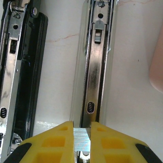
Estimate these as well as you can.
[INFO] dist the pink tray located at (161, 67) to the surface at (151, 127) (millimeters): 68
[INFO] the surface at (47, 78) camera depth (millimeters): 135
[INFO] measured depth of the surface at (152, 59) (millimeters): 124
[INFO] the pink tray located at (161, 67) depth estimate (millimeters): 95
[INFO] further back: the surface at (110, 43) or the surface at (151, 127): surface at (151, 127)
